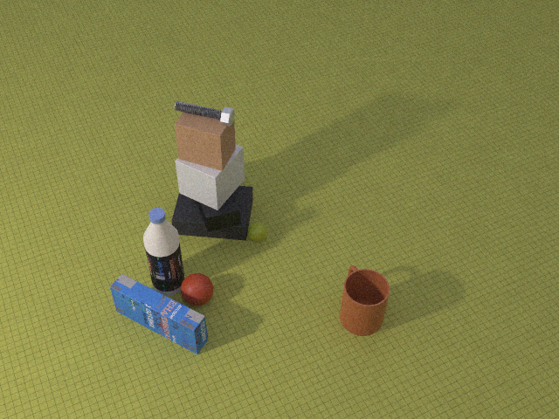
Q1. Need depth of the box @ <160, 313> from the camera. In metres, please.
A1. 1.30 m

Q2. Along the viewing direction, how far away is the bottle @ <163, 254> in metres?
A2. 1.33 m

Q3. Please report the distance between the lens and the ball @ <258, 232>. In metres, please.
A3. 1.50 m

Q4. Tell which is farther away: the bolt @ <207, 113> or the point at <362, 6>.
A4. the point at <362, 6>

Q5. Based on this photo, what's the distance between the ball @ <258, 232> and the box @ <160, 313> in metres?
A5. 0.31 m

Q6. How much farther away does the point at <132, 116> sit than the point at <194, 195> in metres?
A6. 0.34 m

